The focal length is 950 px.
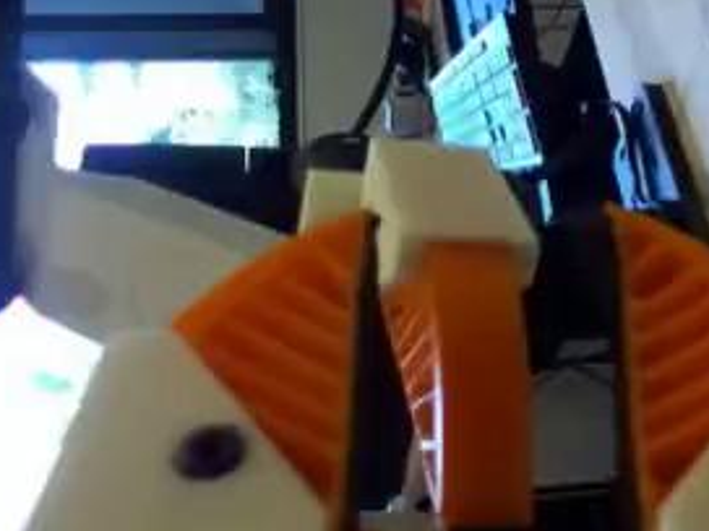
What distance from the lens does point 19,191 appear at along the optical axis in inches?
12.72

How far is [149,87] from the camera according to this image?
317.1cm

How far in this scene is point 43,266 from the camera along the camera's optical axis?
0.329 meters

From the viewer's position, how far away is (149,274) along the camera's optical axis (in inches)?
12.42

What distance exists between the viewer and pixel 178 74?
10.412ft

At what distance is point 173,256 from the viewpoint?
311mm

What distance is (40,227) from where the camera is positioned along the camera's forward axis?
1.064 ft

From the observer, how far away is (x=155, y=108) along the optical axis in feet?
10.383

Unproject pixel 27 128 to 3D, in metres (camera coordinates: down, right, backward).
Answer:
(-0.044, -0.103, -0.317)

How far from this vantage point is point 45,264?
0.328 m

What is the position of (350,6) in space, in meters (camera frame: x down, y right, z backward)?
(-0.849, -0.010, -3.089)

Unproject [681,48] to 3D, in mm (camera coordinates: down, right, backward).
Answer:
(-108, 162, -450)

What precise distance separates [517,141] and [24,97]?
49.2cm
